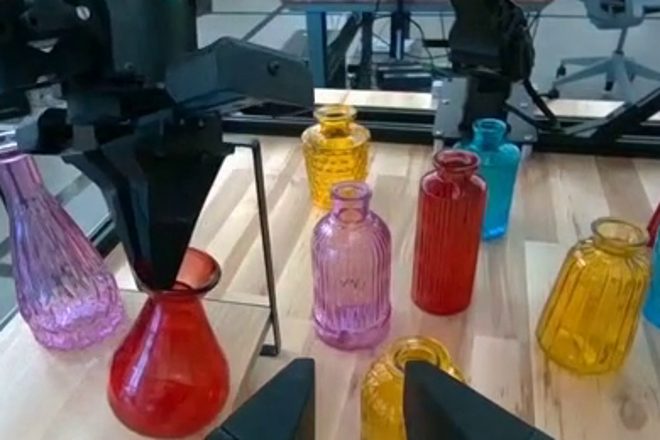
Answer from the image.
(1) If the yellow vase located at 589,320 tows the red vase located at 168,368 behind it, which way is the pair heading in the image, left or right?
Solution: Right.
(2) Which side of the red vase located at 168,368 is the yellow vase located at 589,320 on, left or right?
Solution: Right.
